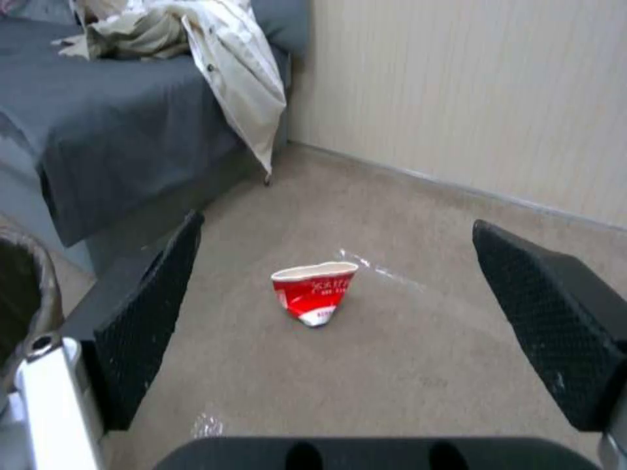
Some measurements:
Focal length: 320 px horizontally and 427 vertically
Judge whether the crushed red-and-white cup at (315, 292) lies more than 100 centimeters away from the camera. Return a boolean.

False

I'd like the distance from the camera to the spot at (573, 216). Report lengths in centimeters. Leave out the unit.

86.0

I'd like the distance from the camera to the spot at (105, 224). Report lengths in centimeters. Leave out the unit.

60.9

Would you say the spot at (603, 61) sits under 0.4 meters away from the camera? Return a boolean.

False

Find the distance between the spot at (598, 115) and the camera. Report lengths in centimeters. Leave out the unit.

76.5

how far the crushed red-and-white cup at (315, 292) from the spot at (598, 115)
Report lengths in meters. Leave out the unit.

0.767

